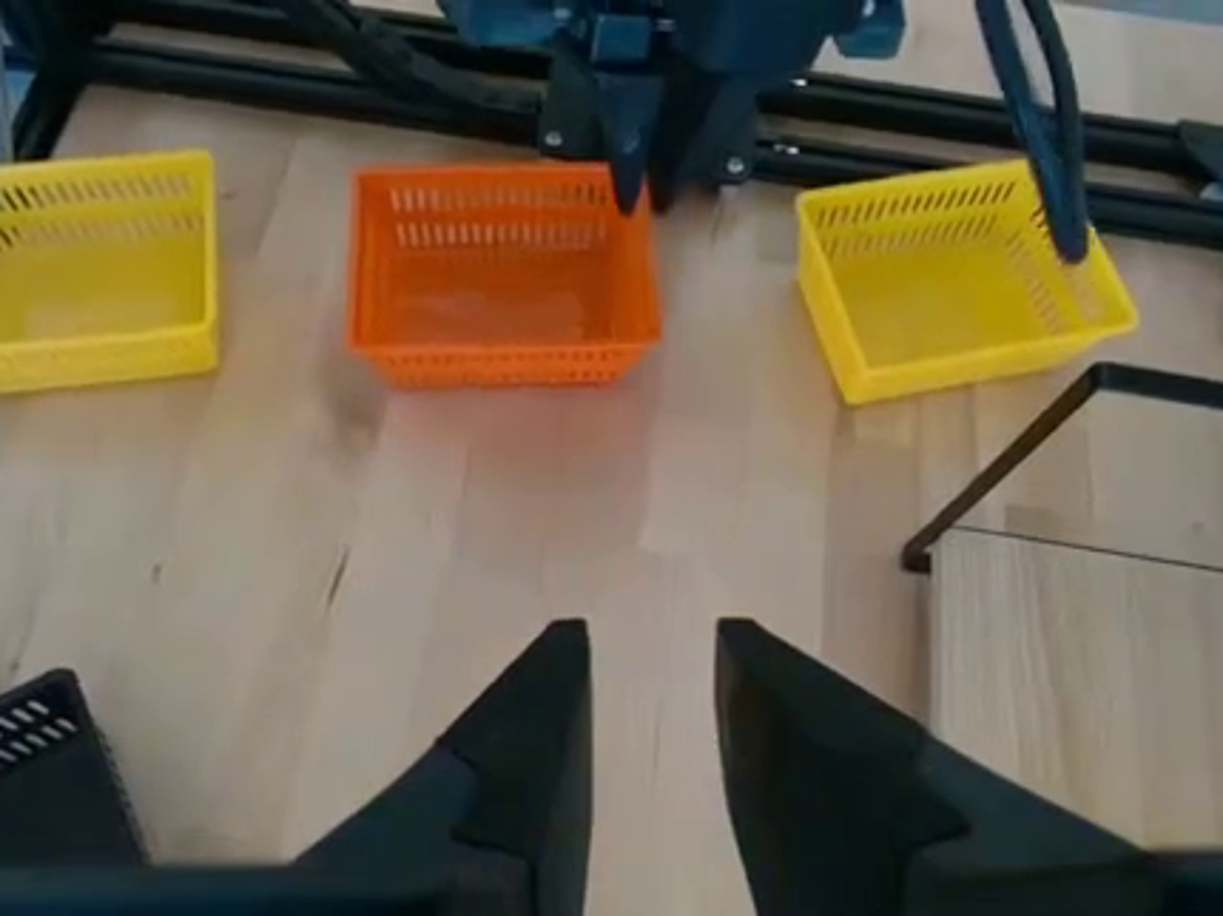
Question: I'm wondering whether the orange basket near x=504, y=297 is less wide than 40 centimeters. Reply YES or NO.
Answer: YES

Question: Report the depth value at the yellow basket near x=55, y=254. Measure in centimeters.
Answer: 52.1 centimeters

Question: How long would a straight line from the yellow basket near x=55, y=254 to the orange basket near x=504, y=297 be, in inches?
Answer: 10.2 inches

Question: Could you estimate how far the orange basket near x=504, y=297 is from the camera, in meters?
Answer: 0.527 meters

